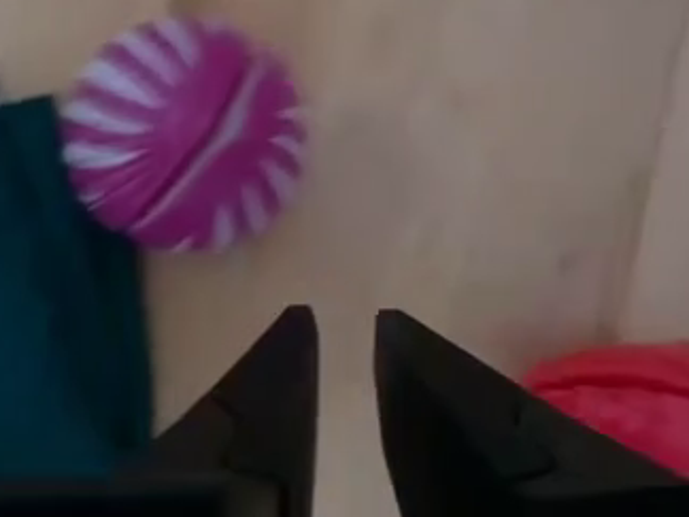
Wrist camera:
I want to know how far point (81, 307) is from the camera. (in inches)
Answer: 6.6 inches.
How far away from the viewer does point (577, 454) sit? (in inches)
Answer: 2.5 inches.
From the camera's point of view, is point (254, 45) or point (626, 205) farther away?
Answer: Point (626, 205).
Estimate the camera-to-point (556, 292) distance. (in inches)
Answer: 7.7 inches.
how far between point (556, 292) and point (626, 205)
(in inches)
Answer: 1.2 inches.
